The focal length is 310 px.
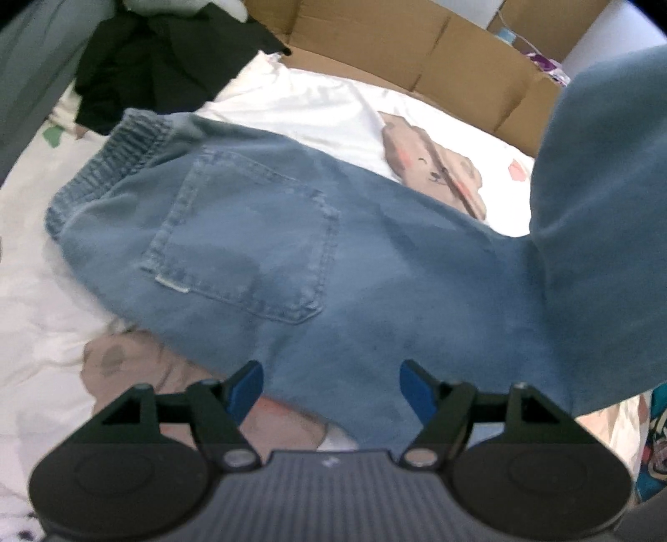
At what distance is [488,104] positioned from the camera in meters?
0.533

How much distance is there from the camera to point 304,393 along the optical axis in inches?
8.79

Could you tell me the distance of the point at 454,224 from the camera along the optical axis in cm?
31.5

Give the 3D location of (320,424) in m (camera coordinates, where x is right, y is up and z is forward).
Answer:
(-0.009, -0.109, 0.222)

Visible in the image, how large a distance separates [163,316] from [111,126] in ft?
0.773

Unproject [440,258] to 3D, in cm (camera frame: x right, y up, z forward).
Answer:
(10.8, 2.5, 29.7)

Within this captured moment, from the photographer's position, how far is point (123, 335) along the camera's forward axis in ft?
0.689

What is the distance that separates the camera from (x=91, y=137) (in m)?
0.235

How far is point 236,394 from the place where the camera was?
0.106 meters

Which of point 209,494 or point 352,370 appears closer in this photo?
point 209,494

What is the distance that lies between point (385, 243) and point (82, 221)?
0.850 ft

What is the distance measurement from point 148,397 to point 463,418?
3.84 inches

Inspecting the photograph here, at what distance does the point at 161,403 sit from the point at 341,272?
0.194m

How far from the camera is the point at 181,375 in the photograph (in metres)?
0.212

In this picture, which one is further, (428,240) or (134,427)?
(428,240)

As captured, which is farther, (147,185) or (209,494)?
(147,185)

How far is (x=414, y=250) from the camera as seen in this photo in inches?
11.51
